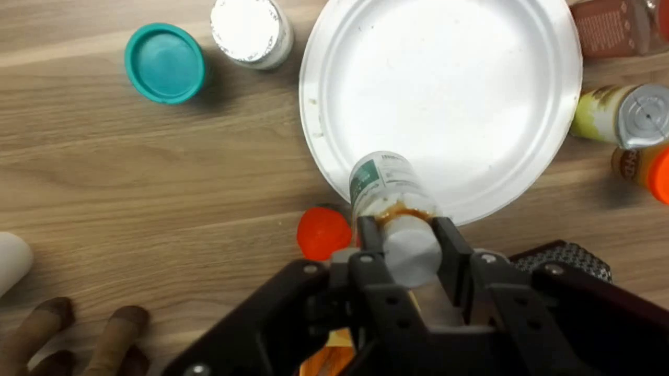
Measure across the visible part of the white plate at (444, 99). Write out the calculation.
Physical size ≈ 21.9 cm
Edge pixels: (299, 112), (574, 112)
Size in the image = 574 − 299 = 275 px
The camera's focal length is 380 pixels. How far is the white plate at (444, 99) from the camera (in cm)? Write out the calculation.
Distance from the camera = focal length × physical size ÷ size in the image = 380 × 21.9 ÷ 275 = 30.3 cm
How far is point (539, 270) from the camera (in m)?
0.122
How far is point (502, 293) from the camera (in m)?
0.101
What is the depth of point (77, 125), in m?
0.312
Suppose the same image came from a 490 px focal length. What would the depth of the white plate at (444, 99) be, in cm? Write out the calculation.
Distance from the camera = focal length × physical size ÷ size in the image = 490 × 21.9 ÷ 275 = 39.0 cm
